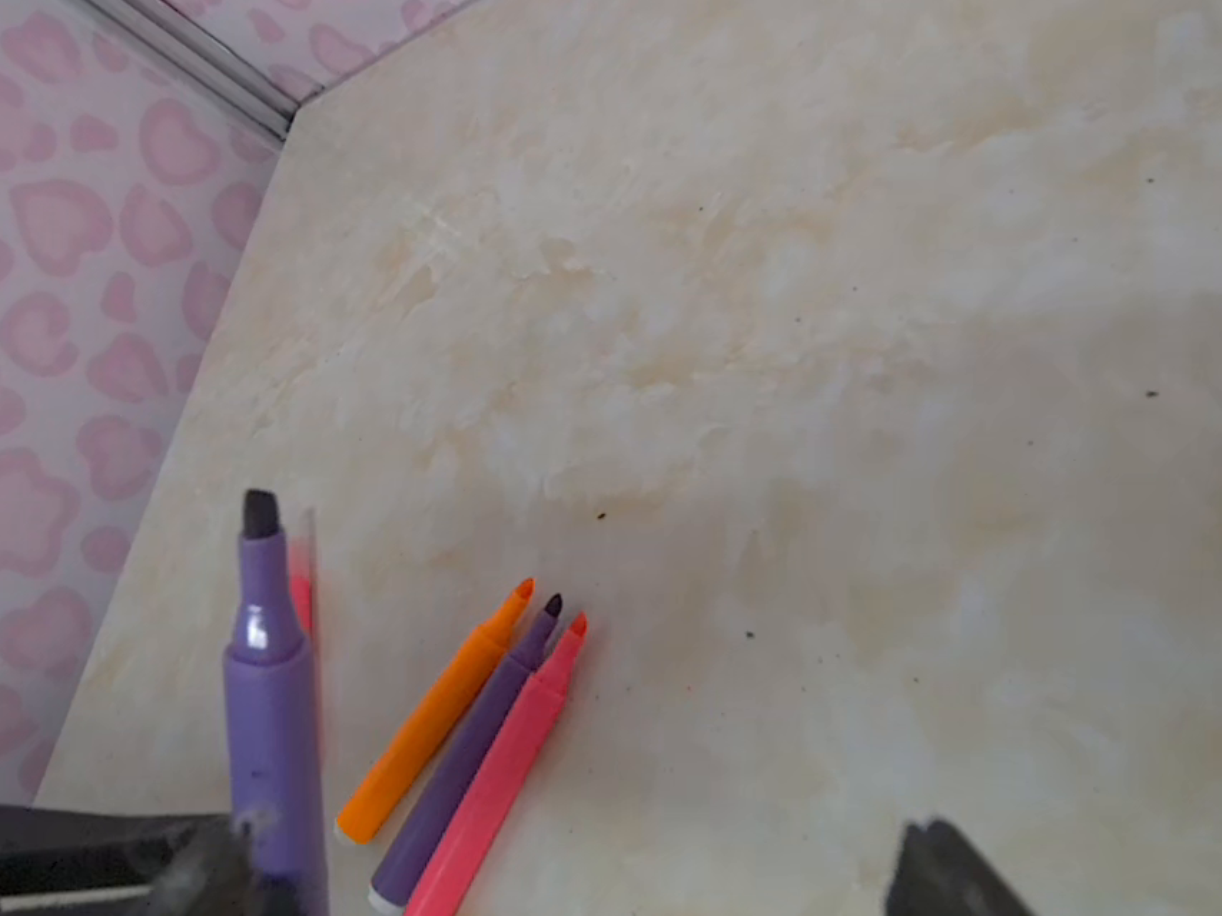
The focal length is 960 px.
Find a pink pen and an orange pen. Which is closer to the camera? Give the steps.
Pink pen: at (501, 779), depth: about 33.6 cm
Orange pen: at (481, 654), depth: about 37.0 cm
Depths: 33.6 < 37.0
Closer to the camera: pink pen
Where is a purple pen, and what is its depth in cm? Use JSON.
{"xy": [424, 826], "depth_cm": 34.9}
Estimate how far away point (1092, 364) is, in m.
0.27
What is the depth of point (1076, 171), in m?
0.29
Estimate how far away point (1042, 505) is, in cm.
26.0
